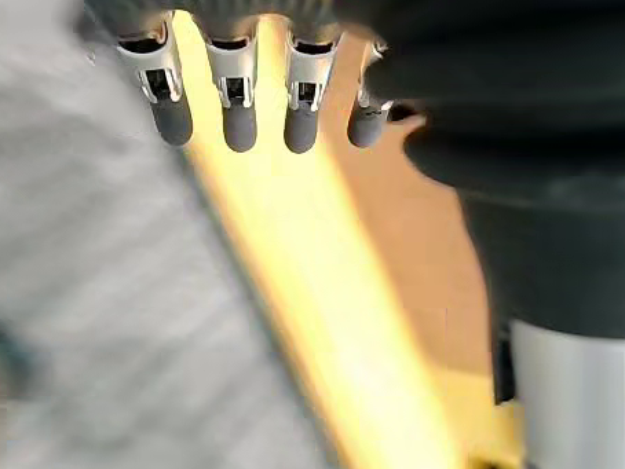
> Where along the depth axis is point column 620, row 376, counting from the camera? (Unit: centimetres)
approximately 6.2 centimetres
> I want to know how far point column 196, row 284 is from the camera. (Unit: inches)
approximately 23.2 inches
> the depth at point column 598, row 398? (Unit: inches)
approximately 2.5 inches
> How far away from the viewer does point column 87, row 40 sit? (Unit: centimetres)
approximately 51.8 centimetres
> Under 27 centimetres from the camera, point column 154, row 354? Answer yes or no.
no
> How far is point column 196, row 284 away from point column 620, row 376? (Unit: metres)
approximately 0.571 metres
